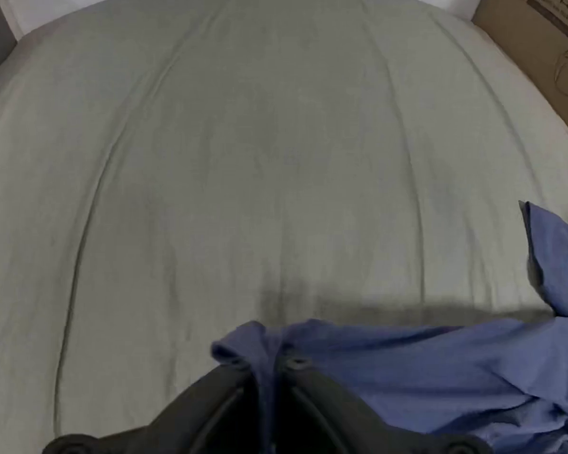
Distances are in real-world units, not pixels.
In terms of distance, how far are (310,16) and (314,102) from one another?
26.2 cm

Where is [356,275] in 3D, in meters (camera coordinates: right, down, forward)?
(0.051, 0.034, 0.182)

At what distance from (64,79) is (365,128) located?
41.9cm

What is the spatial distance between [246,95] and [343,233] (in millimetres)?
172

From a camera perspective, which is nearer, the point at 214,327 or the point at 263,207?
the point at 214,327

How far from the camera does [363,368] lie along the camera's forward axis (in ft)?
0.501

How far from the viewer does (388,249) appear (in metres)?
0.193

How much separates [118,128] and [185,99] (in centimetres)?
7.5

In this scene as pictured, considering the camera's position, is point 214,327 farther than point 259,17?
No

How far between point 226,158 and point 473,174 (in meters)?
0.250

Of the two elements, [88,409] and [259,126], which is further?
[259,126]

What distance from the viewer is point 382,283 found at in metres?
0.181

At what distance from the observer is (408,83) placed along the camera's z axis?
0.301 meters

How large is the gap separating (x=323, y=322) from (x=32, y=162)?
1.076 ft

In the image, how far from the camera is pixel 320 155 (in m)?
0.226

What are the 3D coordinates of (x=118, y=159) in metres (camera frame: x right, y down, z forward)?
(-0.147, -0.063, 0.209)

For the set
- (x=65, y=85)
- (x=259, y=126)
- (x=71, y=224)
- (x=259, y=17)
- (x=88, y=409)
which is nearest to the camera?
(x=88, y=409)

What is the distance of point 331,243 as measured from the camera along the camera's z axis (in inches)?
7.53

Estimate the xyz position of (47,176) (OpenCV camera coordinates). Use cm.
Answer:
(-23.2, -5.3, 19.7)

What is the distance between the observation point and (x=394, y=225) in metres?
0.203

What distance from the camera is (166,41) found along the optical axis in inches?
12.18

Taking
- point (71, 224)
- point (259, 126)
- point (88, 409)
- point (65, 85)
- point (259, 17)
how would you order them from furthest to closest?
point (259, 17) → point (65, 85) → point (259, 126) → point (71, 224) → point (88, 409)

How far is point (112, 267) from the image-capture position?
0.168 m
